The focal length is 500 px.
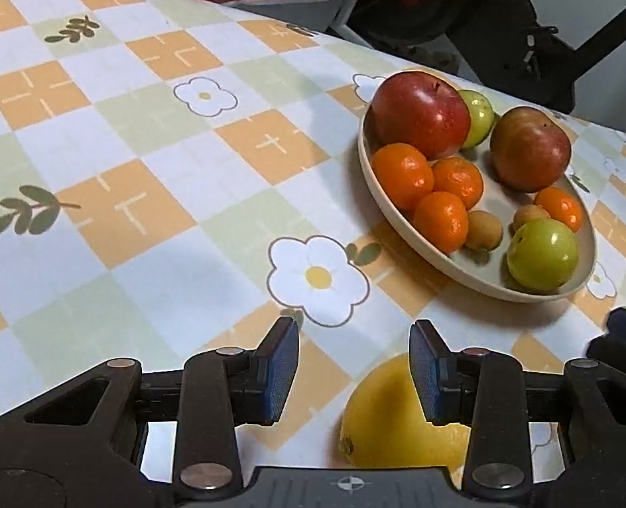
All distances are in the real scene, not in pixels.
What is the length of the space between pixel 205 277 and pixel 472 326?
151 mm

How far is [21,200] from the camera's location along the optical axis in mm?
220

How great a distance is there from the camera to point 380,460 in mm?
166

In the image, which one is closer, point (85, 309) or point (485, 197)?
point (85, 309)

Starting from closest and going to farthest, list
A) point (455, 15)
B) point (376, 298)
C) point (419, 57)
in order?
point (376, 298)
point (455, 15)
point (419, 57)

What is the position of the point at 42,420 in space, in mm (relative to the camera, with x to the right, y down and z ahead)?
(-49, 31, 77)

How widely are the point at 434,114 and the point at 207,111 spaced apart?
144mm

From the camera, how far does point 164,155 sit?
0.271m

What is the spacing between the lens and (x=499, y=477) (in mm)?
60

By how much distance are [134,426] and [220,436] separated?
0.023 m

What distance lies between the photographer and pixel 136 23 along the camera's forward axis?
339 mm

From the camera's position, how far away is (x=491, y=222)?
292 mm

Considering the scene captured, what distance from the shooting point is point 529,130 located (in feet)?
1.071

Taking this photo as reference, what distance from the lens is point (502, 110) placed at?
0.465 meters

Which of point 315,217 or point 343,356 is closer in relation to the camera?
point 343,356

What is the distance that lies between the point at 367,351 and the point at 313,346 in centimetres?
2.8

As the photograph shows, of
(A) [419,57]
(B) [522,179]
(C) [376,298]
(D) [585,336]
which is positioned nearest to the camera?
(C) [376,298]

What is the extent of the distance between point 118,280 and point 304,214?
0.368 feet

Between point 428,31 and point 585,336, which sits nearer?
point 585,336

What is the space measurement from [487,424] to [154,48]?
1.117 feet

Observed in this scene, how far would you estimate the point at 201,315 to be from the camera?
22.3 cm

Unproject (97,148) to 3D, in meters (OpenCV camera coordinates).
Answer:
(-0.122, -0.057, 0.256)

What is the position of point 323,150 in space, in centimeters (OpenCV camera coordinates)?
(0.7, -6.8, 32.2)
